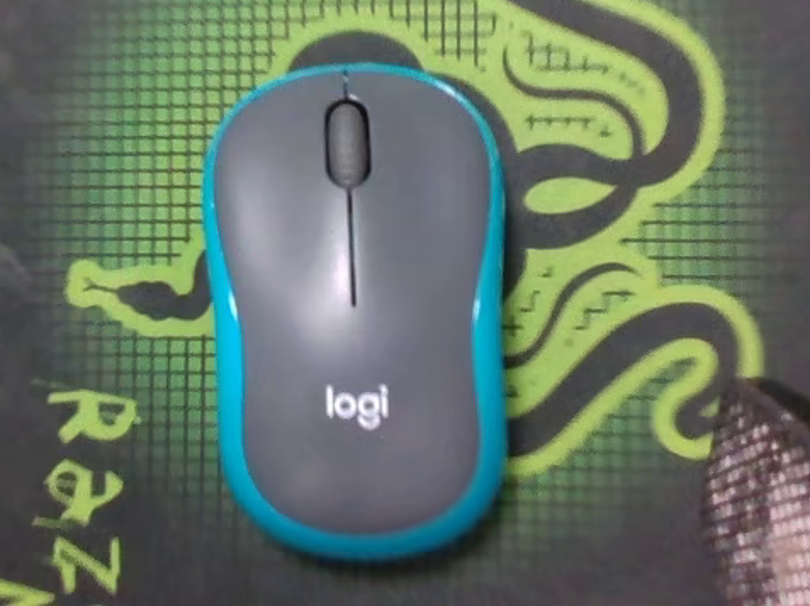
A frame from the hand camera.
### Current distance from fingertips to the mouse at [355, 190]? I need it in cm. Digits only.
7.4

